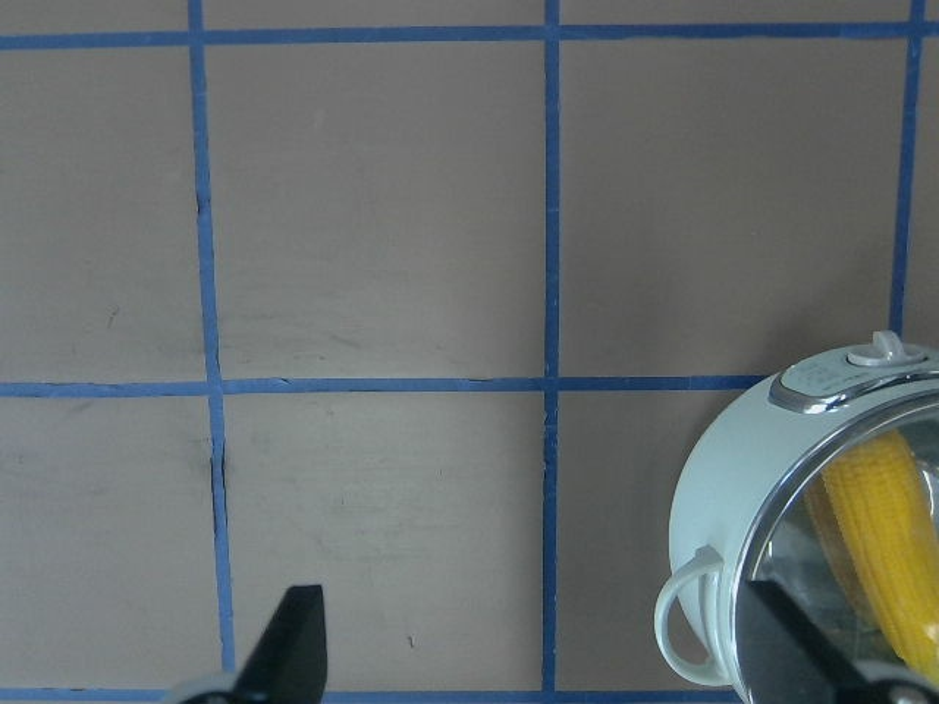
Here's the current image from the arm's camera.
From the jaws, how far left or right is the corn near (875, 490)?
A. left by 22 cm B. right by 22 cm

B

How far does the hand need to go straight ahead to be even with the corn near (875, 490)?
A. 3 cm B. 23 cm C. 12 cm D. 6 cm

B

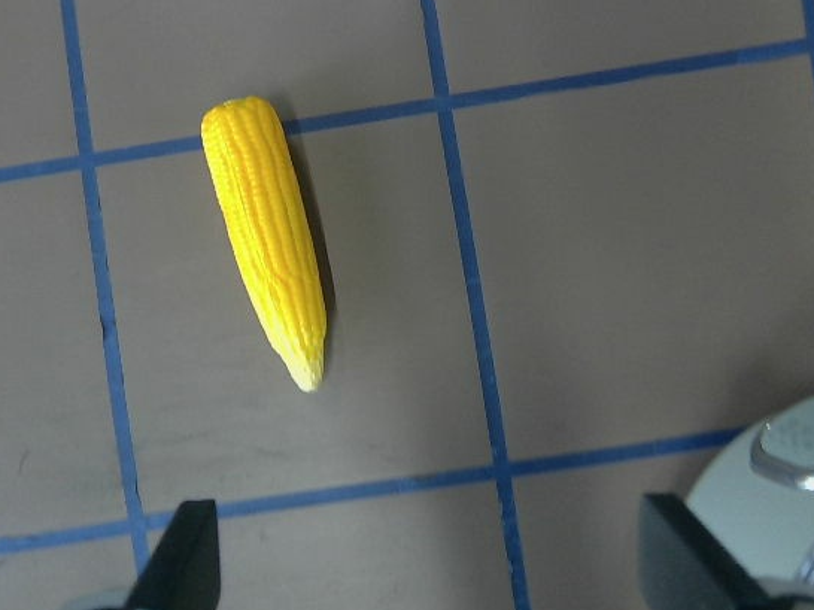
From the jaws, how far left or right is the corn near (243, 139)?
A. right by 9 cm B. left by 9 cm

B

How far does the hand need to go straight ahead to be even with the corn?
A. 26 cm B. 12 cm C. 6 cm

A

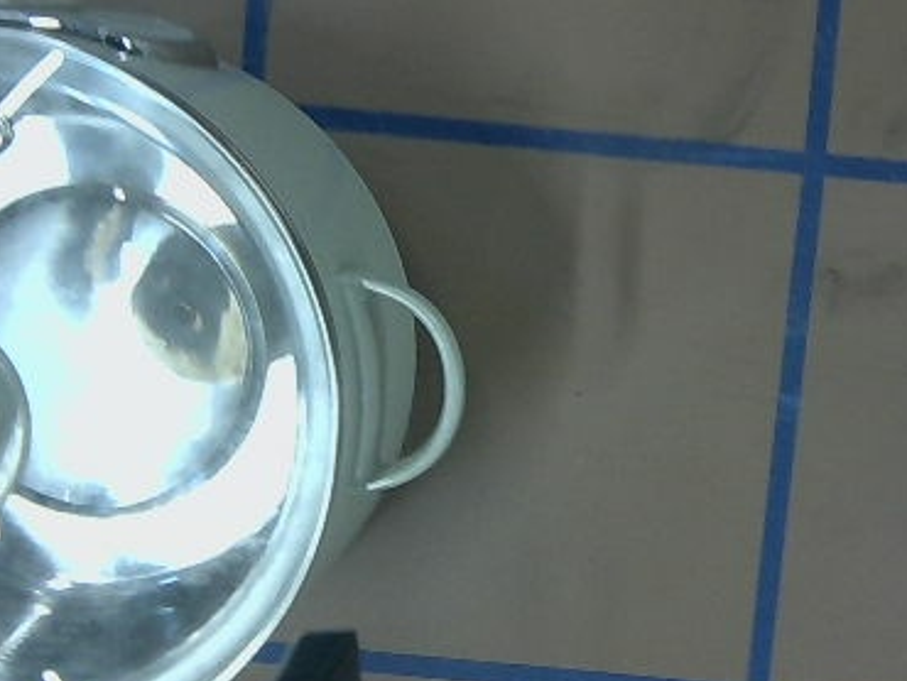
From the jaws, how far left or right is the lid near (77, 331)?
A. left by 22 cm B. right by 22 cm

A

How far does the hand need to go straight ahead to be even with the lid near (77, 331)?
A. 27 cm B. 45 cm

A

